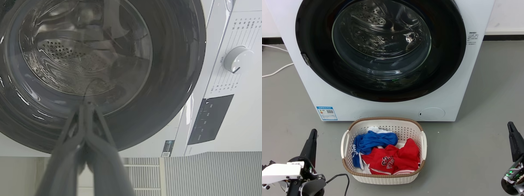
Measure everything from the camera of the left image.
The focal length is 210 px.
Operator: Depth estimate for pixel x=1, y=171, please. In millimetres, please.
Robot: Approximately 1021mm.
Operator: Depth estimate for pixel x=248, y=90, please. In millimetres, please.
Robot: Approximately 570mm.
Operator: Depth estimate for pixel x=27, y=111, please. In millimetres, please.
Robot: Approximately 459mm.
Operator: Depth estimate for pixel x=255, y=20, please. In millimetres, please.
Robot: Approximately 457mm.
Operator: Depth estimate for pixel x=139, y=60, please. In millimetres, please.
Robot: Approximately 464mm.
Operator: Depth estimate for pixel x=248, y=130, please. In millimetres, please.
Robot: Approximately 662mm.
